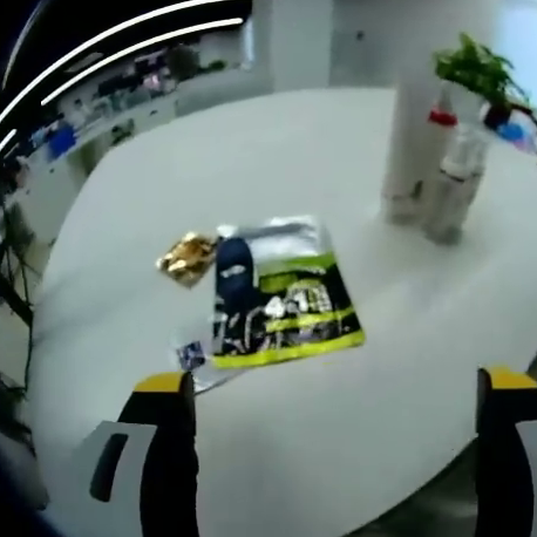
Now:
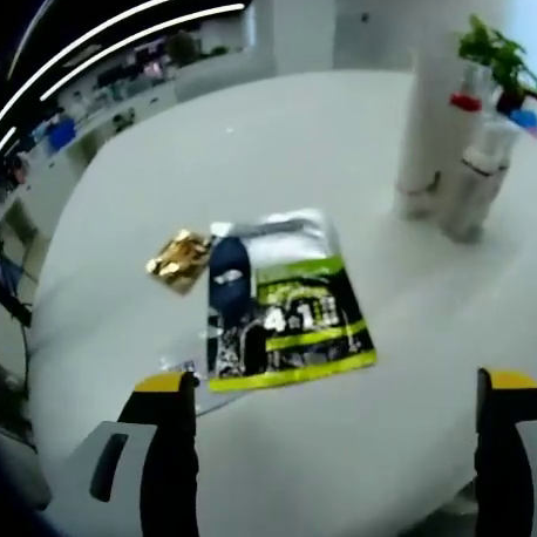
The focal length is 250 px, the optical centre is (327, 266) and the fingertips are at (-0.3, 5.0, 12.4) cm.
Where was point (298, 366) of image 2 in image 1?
[296, 344]
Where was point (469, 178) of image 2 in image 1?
[445, 185]
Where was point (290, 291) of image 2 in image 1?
[288, 282]
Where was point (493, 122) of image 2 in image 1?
[466, 134]
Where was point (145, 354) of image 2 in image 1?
[153, 340]
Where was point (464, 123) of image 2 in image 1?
[441, 136]
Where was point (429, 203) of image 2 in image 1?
[413, 208]
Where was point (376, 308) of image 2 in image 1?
[364, 297]
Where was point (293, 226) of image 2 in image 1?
[291, 229]
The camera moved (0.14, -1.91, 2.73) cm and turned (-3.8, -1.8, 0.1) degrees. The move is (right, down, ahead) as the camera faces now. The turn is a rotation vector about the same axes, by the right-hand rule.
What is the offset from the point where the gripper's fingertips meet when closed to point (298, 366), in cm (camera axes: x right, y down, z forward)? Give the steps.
Same point in image 1: (296, 344)
Lens distortion: small
With the camera's turn undone = (296, 344) rotated by (3.8, 1.8, -0.1) degrees = (305, 326)
Disparity in y = 326 - 366 = -40 px
Pixels from centre = 326 - 266 = 60 px
Depth = (focal length * move down - pixels from centre * move ahead) / disparity = (250 * (-1.91) - 60 * 2.73) / (-40) = (-477.5 - 163.8) / (-40) = -641.3 / (-40) = 16.0 cm
Right of the camera ~ -2.0 cm
Down from the camera ~ 6.9 cm
From the fingertips = (right, down, depth) - fingertips = (-2.0, 6.9, 16.0) - (-0.3, 5.0, 12.4) = (-1.7, 1.9, 3.6) cm
If I closed now, would that point be between the fingertips? no
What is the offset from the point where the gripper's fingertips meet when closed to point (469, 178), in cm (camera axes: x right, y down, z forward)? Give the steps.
Same point in image 1: (445, 185)
Lens distortion: too large to triangulate
Depth by eye ~ 17.1 cm
Right of the camera ~ 11.6 cm
Down from the camera ~ -7.2 cm
From the fingertips = (right, down, depth) - fingertips = (11.6, -7.2, 17.1) - (-0.3, 5.0, 12.4) = (11.9, -12.2, 4.7) cm
If I closed now, would that point be between the fingertips? no
